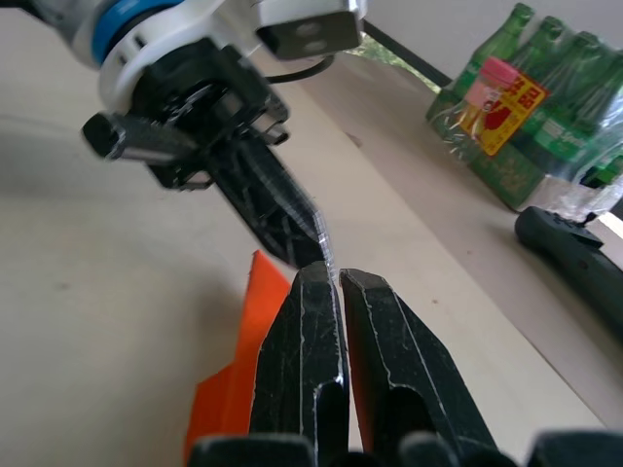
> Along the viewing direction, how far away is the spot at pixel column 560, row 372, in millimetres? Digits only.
242
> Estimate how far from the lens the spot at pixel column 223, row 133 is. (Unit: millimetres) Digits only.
155
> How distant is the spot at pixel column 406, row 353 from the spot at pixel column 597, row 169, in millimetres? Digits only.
435
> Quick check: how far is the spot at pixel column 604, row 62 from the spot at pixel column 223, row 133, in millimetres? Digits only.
386
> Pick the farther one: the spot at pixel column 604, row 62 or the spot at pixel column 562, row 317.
spot at pixel column 604, row 62
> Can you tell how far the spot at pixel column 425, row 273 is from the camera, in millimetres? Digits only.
263
